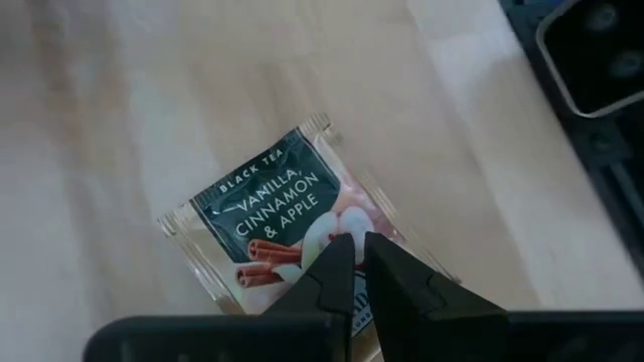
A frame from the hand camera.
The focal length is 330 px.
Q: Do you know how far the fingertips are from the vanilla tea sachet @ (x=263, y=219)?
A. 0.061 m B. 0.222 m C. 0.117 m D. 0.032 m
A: D. 0.032 m
